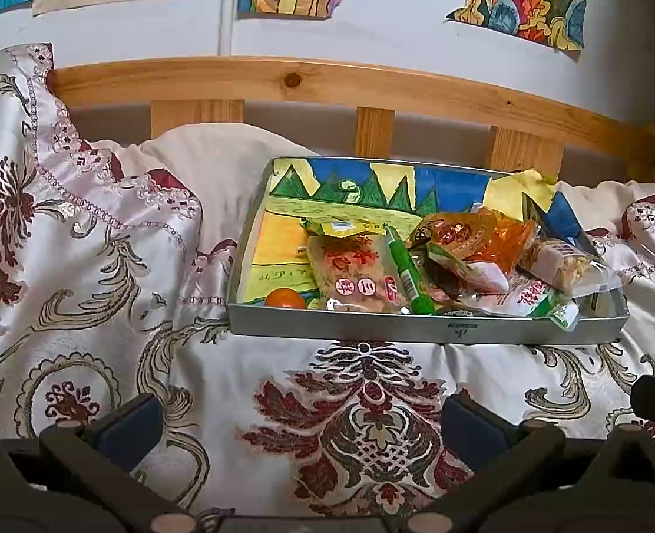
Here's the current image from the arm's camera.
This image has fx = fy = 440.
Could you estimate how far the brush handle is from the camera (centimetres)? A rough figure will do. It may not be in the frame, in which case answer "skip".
skip
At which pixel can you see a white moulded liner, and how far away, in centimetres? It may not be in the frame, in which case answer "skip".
skip
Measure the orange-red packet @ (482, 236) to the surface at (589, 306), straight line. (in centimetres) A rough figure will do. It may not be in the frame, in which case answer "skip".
approximately 12 cm
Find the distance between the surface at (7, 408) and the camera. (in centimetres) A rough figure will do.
approximately 17 cm
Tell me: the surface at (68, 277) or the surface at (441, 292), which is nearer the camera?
the surface at (68, 277)
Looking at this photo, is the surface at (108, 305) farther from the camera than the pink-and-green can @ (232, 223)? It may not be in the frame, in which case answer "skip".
skip
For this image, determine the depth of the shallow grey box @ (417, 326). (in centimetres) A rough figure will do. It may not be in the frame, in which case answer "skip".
approximately 33 cm
